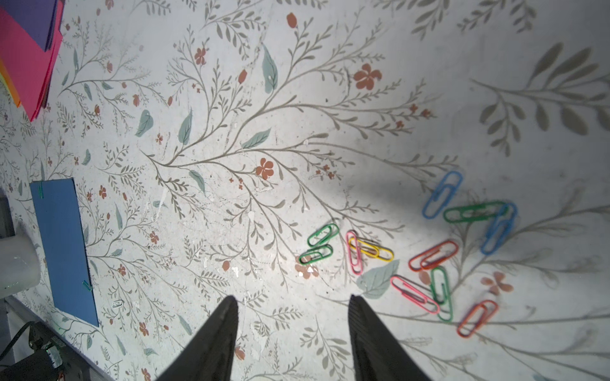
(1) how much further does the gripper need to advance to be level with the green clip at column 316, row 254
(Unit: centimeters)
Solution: Around 6 cm forward.
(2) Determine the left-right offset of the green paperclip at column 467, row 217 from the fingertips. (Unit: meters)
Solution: Probably 0.09 m right.
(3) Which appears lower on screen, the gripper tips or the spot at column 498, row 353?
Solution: In the photo, the spot at column 498, row 353 appears lower than the gripper tips.
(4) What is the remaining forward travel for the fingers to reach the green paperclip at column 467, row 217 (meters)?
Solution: The green paperclip at column 467, row 217 is 0.03 m ahead.
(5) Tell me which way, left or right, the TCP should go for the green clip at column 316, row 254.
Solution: I'd say right.
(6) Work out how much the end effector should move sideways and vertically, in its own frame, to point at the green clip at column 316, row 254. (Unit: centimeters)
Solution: Shift 1 cm right and 2 cm down.
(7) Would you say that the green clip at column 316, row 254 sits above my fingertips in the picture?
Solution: Yes.
